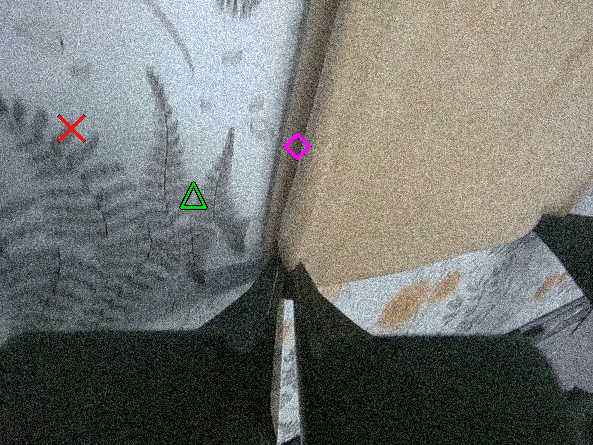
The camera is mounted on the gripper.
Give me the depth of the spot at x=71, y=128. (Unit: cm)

8.8 centimeters

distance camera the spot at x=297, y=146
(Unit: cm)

12.5 centimeters

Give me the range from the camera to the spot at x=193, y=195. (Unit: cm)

11.5 centimeters

